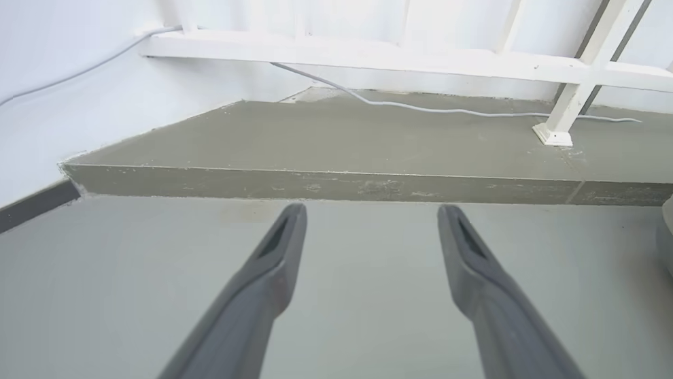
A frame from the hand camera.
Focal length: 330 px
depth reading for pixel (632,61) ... 800mm
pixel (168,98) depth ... 689mm
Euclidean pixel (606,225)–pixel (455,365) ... 479mm
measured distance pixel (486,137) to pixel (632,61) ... 483mm
